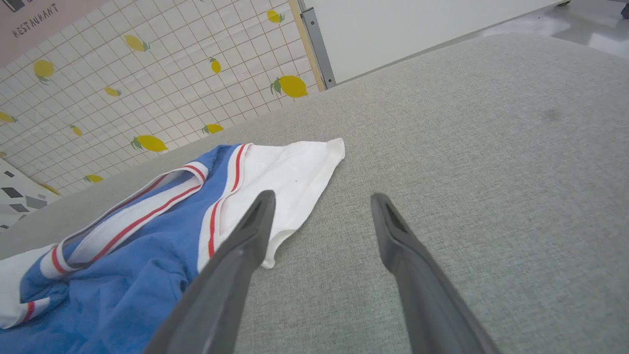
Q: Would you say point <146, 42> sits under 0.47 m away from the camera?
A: No
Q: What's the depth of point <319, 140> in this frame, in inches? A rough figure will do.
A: Approximately 10 in
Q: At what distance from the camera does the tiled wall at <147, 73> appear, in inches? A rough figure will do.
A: Approximately 30 in
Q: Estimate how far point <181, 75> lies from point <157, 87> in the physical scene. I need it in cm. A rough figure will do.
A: Approximately 10 cm
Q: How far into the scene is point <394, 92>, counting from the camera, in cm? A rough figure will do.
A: Approximately 28 cm
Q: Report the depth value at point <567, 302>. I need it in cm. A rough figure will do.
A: Approximately 11 cm
